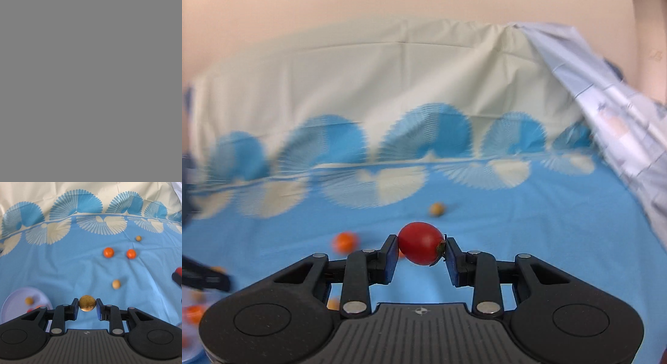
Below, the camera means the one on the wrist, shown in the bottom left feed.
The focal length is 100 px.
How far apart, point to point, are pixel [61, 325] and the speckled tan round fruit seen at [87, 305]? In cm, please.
Estimated: 7 cm.
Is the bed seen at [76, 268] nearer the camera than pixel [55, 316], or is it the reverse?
pixel [55, 316]
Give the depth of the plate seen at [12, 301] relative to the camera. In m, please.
Looks like 0.26 m.
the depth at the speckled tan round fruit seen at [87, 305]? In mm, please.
About 129 mm.
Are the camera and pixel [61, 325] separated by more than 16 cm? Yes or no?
No.
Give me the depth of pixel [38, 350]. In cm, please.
About 4 cm.
